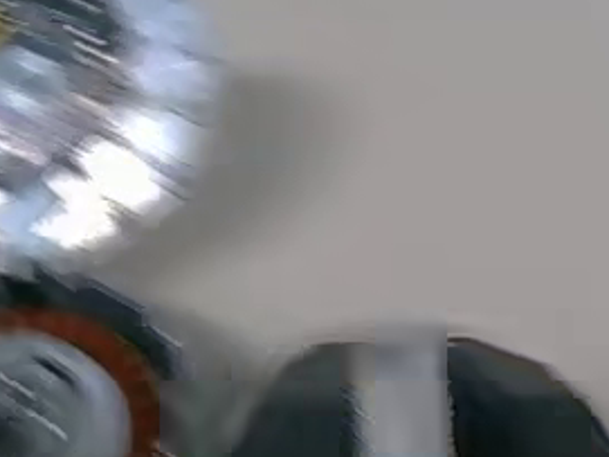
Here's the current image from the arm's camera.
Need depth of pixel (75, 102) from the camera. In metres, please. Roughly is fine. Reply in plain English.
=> Seen from the camera, pixel (75, 102) lies at a depth of 0.22 m.
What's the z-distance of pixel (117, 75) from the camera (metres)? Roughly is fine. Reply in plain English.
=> Pixel (117, 75) has a depth from the camera of 0.22 m.
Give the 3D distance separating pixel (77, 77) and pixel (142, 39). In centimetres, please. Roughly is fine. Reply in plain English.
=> The vector from pixel (77, 77) to pixel (142, 39) has a length of 2 cm.
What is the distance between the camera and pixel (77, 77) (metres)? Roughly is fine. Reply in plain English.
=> Pixel (77, 77) lies at roughly 0.22 m from the camera.
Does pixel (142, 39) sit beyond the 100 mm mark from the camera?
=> Yes
